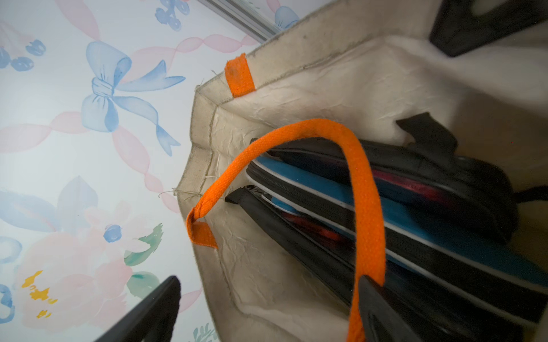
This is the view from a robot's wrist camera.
### Give me the side offset to the canvas bag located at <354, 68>, measured from the fingertips.
About 0.056 metres right.

### Could you tell me the side and height adjustment to line the gripper up with the orange handle?
0.036 metres right and 0.051 metres up.

### In the direction the gripper is pointing, how far off is the canvas bag?
That'd be 0.081 metres.

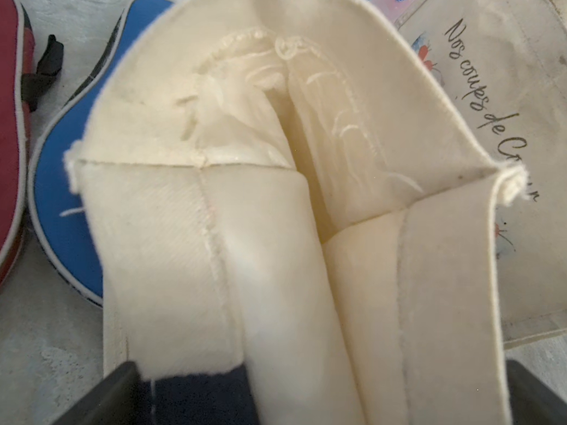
### Give me the side offset to the blue case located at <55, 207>, measured from the fingertips.
About 0.174 metres left.

### In the direction the gripper is pointing, how far off is the blue case?
That'd be 0.140 metres.

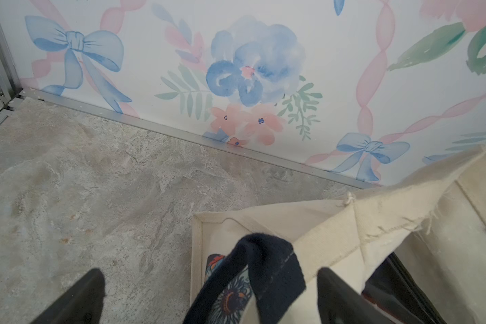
### Give me the side offset to the canvas bag located at <344, 234>, measured from the fingertips.
About 0.085 metres right.

### In the direction the gripper is pointing, how far off is the canvas bag located at <344, 234>?
That'd be 0.044 metres.

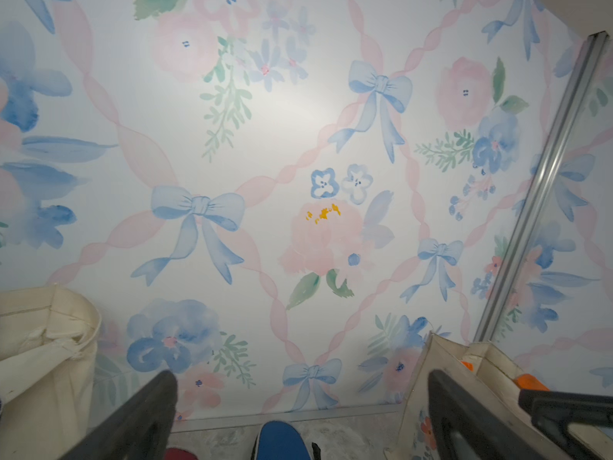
### Give me the side offset to the canvas bag located at <42, 327>, measured from the fingertips.
About 0.327 metres left.

### In the direction the gripper is pointing, how far off is the canvas bag located at <42, 327>?
That'd be 0.178 metres.

